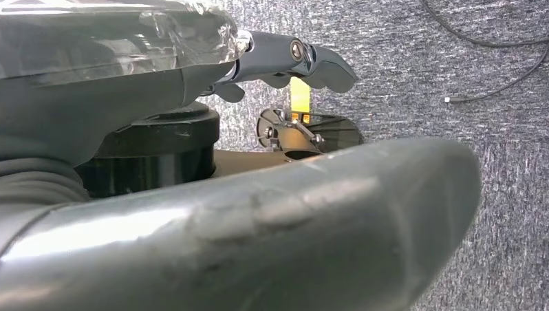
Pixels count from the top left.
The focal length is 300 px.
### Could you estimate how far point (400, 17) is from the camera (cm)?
about 51.6 centimeters

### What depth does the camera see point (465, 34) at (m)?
about 0.499 meters

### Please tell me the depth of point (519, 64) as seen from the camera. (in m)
about 0.488 meters

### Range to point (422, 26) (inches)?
about 20.1 inches

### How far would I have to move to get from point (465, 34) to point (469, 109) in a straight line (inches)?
about 5.0 inches

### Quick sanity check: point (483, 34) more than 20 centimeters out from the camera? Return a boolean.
true

